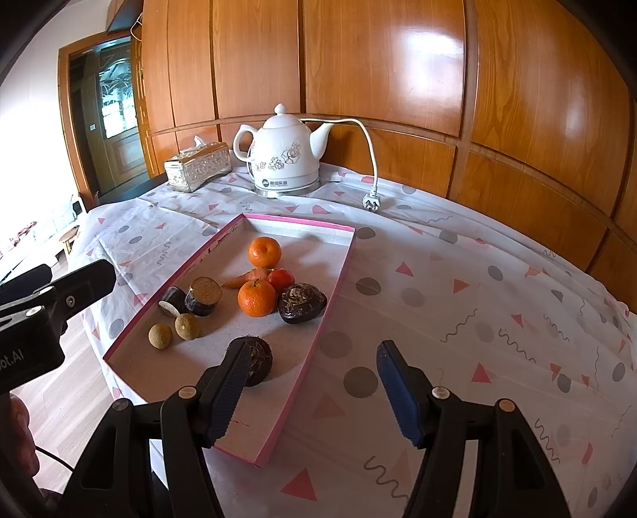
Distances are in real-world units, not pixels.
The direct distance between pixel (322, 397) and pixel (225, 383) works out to 131 mm.
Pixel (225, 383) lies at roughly 79 mm from the camera.
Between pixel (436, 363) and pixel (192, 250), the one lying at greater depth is pixel (192, 250).
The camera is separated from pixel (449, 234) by 343 mm.
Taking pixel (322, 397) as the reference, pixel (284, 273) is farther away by 78 mm.
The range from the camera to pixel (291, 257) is 327 mm.
